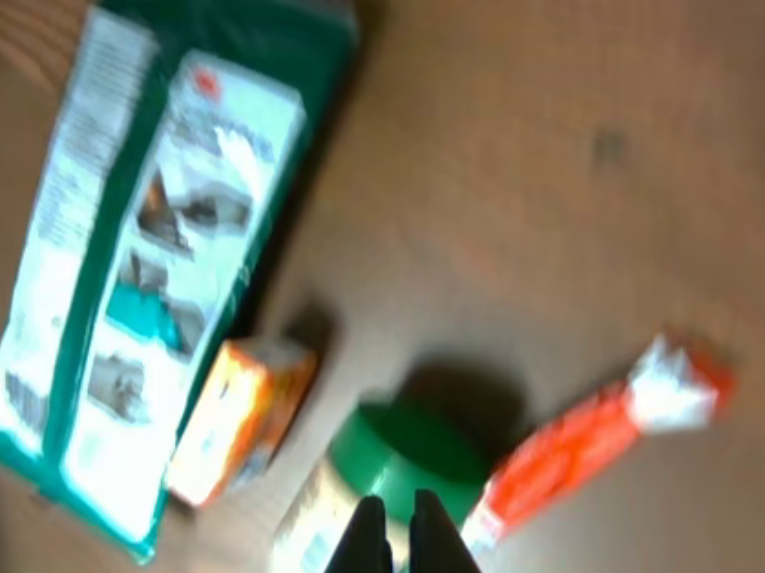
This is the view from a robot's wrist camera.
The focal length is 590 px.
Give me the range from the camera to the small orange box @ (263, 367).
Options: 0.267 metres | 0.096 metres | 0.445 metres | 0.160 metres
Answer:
0.267 metres
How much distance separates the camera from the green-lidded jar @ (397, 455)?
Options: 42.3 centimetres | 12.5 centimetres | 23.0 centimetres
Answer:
23.0 centimetres
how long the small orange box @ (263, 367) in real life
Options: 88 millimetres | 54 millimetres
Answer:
88 millimetres
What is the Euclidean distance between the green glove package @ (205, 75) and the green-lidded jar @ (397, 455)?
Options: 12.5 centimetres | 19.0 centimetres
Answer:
19.0 centimetres
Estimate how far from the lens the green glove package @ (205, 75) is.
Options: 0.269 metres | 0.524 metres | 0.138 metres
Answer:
0.269 metres
